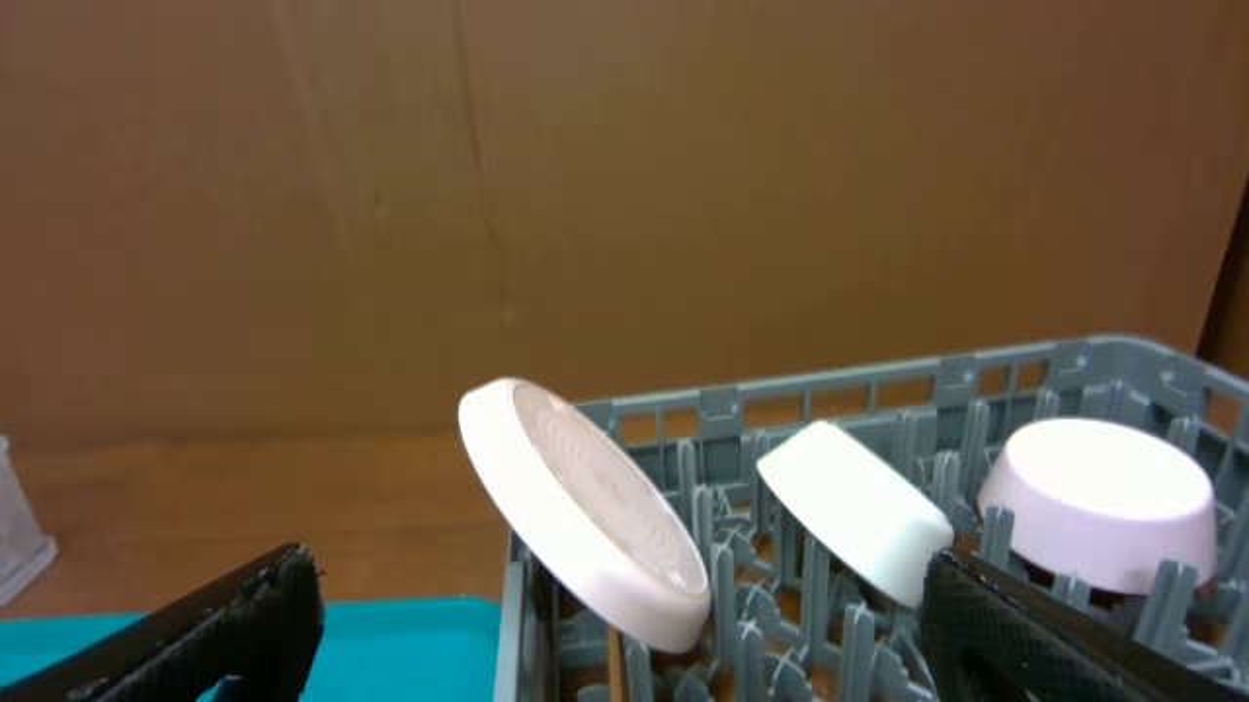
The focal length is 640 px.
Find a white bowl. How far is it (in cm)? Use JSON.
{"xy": [578, 500], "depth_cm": 28.7}
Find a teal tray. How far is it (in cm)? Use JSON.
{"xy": [404, 650], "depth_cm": 40.4}
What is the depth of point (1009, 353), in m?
0.489
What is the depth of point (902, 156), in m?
0.552
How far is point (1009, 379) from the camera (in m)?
0.500
